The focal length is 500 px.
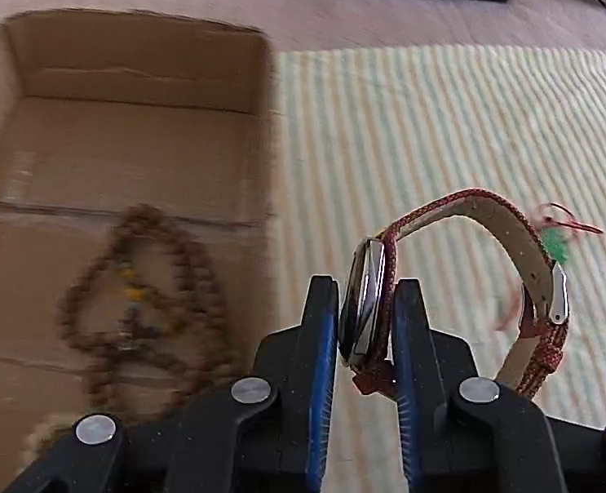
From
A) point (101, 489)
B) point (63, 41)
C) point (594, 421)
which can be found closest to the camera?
point (101, 489)

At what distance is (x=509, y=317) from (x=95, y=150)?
0.785 feet

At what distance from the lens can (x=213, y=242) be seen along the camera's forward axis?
0.802 ft

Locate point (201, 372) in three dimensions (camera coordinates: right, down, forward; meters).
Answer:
(-0.045, 0.056, 0.213)

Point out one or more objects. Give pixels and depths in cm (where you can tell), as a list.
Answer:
- brown bead necklace [148,296]
- red strap [523,296]
- box [131,117]: 27.6 cm

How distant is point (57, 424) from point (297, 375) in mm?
156

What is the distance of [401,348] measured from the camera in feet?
0.320

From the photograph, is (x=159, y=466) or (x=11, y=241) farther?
(x=11, y=241)

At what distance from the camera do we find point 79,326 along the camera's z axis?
21.6 cm

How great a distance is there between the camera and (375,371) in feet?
0.390

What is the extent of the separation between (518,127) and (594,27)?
0.215m

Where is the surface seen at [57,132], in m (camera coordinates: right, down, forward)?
(-0.144, -0.060, 0.263)

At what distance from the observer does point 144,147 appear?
0.266m

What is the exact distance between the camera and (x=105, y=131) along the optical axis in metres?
0.268

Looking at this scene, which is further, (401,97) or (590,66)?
(590,66)

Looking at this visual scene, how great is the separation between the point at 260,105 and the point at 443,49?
0.164 m

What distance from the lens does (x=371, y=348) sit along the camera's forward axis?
117 mm

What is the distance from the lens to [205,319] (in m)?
0.224
